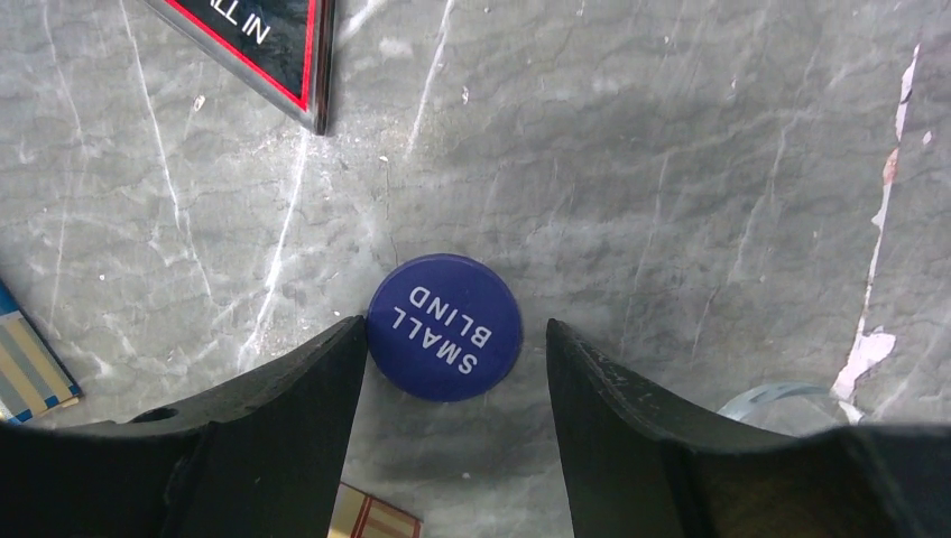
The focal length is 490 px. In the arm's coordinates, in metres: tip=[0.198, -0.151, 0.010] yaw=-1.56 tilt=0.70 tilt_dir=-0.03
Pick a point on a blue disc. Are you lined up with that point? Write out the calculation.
Blue disc: at (444, 319)
Going straight down, the gripper lands at: (454, 328)
Error right in the picture: about -0.003 m
Error up in the picture: about 0.004 m
Picture right, in the arm's axes = (cos(yaw), sin(yaw)) = (cos(-1.56), sin(-1.56)) = (0.011, -1.000)
Picture up, in the arm's axes = (-sin(yaw), cos(yaw)) = (1.000, 0.011)
Move = error right * picture right + error up * picture up = -0.003 * (0.011, -1.000) + 0.004 * (1.000, 0.011) = (0.004, 0.003) m
Target = tip + move = (0.198, -0.151) + (0.004, 0.003) = (0.202, -0.148) m
Length of the move = sqrt(0.004^2 + 0.003^2) = 0.005 m
Lined up (within 0.02 m)? 0.005 < 0.02, so yes
